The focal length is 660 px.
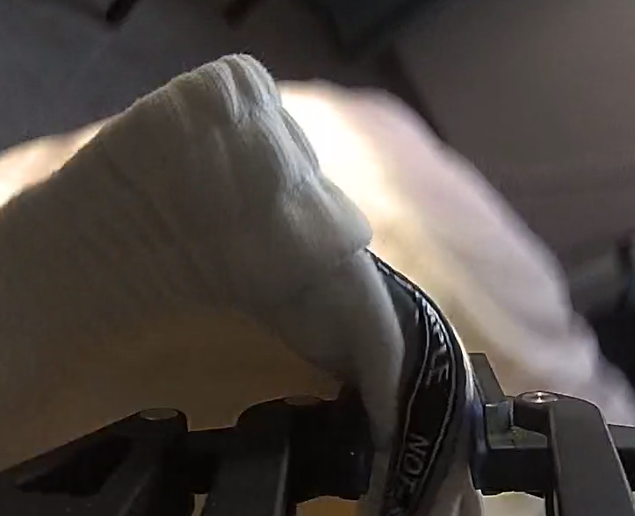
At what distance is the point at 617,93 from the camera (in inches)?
53.23

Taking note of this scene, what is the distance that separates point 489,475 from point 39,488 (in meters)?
0.07

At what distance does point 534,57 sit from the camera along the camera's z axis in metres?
1.45

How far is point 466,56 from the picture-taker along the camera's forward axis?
61.61 inches

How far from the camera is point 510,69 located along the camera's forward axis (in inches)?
59.18

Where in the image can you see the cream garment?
(82, 305)

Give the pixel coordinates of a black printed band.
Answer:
(429,393)

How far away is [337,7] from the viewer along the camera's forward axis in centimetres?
149.6

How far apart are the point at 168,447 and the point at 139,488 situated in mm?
11

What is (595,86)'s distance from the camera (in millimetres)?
1379

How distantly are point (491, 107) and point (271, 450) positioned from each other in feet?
5.25

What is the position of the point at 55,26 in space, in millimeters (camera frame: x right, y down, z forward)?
(-438, -362, 960)

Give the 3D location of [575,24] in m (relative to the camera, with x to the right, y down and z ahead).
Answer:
(0.587, -0.541, 1.359)

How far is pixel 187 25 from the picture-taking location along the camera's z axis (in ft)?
3.69

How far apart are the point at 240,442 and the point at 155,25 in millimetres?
1115

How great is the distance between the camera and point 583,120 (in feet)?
4.67
